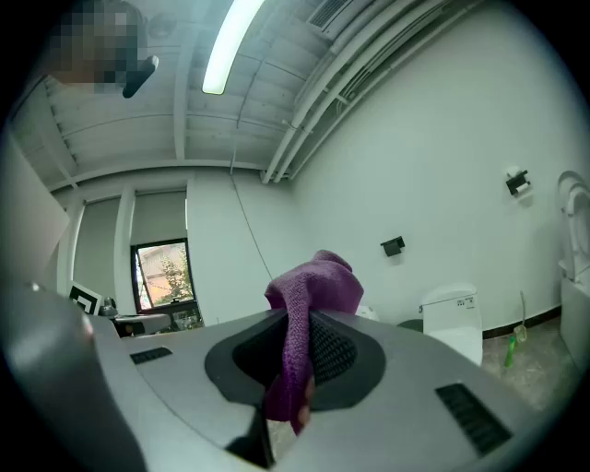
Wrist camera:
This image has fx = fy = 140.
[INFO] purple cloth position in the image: (312, 286)
